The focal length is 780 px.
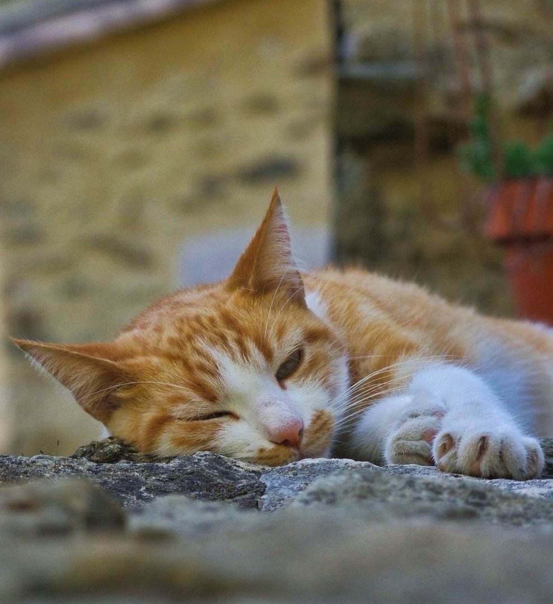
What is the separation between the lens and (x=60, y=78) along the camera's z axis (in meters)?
5.21

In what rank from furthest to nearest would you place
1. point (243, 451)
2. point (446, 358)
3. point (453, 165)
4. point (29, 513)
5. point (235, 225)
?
point (235, 225), point (453, 165), point (446, 358), point (243, 451), point (29, 513)

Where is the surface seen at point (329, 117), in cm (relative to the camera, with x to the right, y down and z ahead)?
(30, -104, 439)

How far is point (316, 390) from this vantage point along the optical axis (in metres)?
1.84

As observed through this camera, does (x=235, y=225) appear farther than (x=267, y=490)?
Yes

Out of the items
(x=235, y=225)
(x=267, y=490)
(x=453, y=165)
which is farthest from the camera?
(x=235, y=225)

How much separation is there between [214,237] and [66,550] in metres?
4.26

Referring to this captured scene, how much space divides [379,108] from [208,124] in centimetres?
125

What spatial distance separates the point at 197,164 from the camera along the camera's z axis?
4965 mm

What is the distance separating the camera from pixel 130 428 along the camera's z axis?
73.8 inches

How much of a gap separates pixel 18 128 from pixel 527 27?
335cm

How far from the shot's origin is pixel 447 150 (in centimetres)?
423

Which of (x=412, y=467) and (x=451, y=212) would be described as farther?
(x=451, y=212)

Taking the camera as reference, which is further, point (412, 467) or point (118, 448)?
point (118, 448)

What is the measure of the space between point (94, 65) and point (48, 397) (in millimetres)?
2195

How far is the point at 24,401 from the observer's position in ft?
16.9

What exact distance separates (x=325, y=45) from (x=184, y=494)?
3.68 metres

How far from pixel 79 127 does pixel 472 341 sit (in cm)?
362

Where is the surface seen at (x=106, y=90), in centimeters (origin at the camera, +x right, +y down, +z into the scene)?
(-111, -138, 509)

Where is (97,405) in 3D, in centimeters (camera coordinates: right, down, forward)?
(-44, 25, 193)

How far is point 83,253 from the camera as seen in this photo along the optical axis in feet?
17.0

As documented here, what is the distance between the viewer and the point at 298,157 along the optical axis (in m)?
4.77

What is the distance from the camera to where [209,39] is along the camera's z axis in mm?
4844
